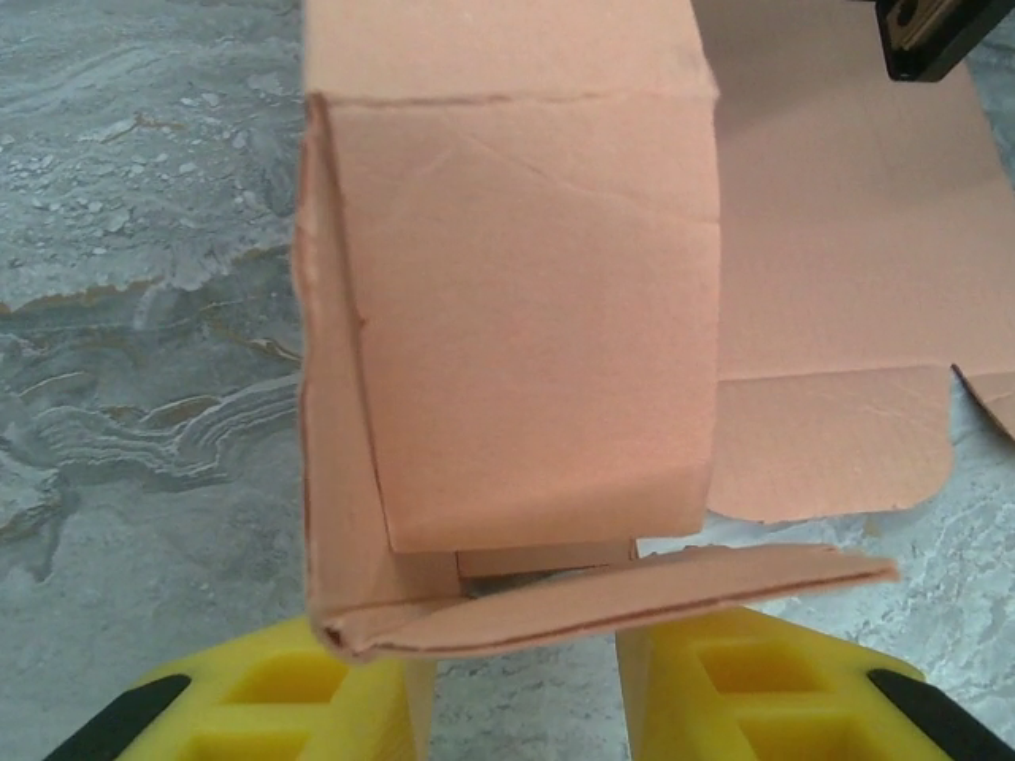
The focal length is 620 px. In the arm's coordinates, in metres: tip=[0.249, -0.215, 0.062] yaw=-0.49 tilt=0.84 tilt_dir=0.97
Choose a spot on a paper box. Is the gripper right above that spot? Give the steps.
Paper box: at (525, 302)
Spot straight below the gripper: (498, 621)
Offset right in the image ~ -0.006 m (measured in the arm's xy plane; from this camera angle, the point appears right of the landing spot)
Offset up in the image ~ 0.028 m
Image right, in the arm's axes = (cos(yaw), sin(yaw)) = (cos(-0.49), sin(-0.49)) = (0.882, -0.471)
Image up, in the arm's axes = (-sin(yaw), cos(yaw)) = (0.471, 0.882)
Move = offset right * image right + offset up * image up = -0.006 * (0.882, -0.471) + 0.028 * (0.471, 0.882) = (0.008, 0.028) m
New position = tip + move = (0.249, -0.215) + (0.008, 0.028) = (0.257, -0.187) m
Length of the move = sqrt(0.008**2 + 0.028**2) = 0.029 m
Lined up (within 0.02 m)? 0.029 >= 0.02, so no
